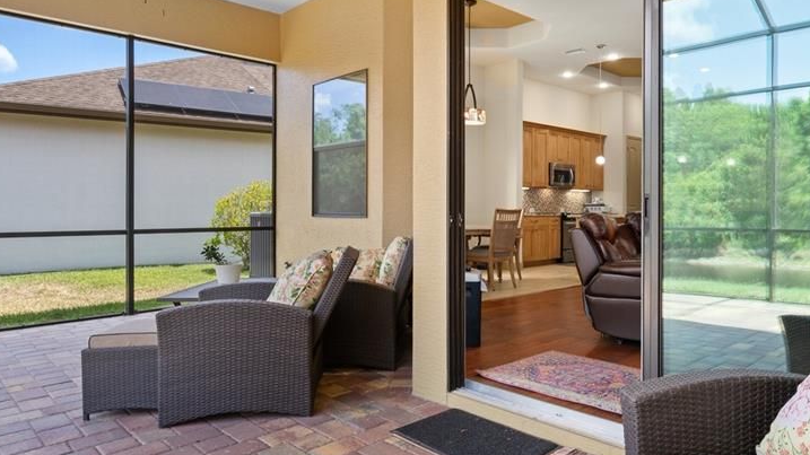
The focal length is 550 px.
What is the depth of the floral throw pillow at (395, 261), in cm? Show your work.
Edges: (401, 236), (382, 285)
True size ≈ 36.5 cm
Size in the image = √((401 - 382)² + (285 - 236)²) = 53 px
Depth = focal length · true size / size in the image = 550 · 36.5 / 53 = 378.8 cm
